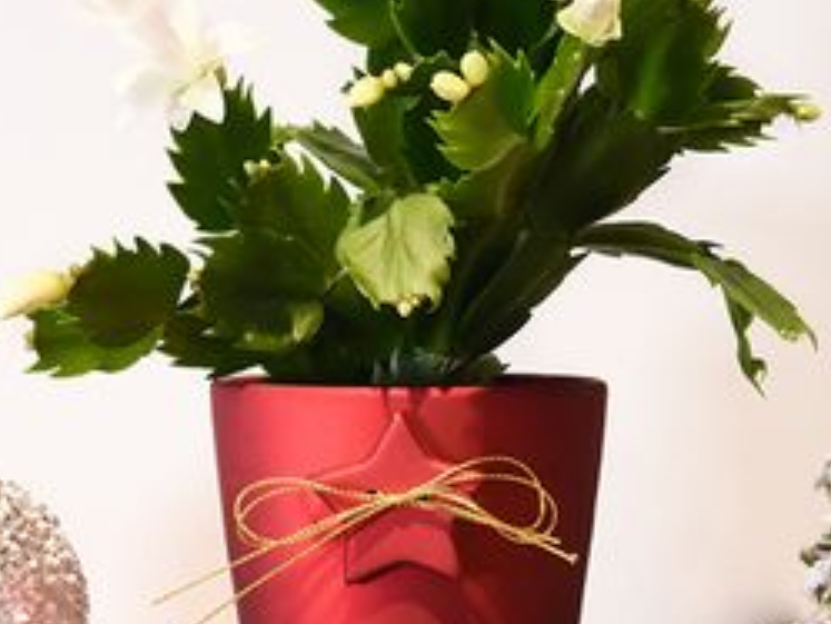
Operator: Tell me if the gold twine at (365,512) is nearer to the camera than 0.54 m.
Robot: No
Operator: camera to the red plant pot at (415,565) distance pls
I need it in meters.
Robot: I'd say 1.265 m.
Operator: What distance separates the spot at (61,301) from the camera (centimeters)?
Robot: Close to 126.4 cm.
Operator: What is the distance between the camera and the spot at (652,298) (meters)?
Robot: 1.489 m, roughly.
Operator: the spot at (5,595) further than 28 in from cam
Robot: Yes
